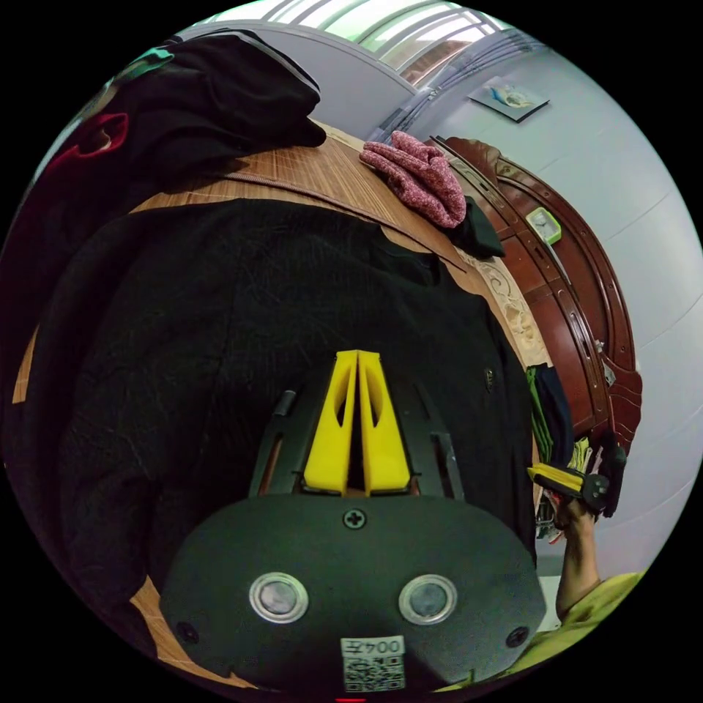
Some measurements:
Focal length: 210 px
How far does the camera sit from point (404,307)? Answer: 252 millimeters.
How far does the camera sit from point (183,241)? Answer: 120 millimeters.
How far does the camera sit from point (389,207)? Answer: 430 millimeters.
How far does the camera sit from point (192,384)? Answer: 99 millimeters.
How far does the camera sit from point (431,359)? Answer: 243 millimeters.
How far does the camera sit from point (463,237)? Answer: 668 millimeters.
